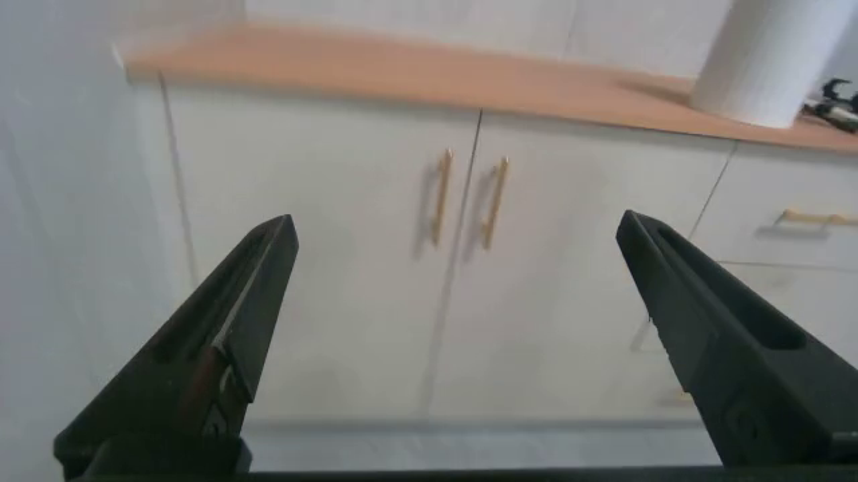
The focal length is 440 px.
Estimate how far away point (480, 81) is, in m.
0.667
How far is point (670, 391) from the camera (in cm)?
98.2
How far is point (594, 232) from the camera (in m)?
0.722
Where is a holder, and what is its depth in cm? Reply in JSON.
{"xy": [778, 60], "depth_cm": 63.1}
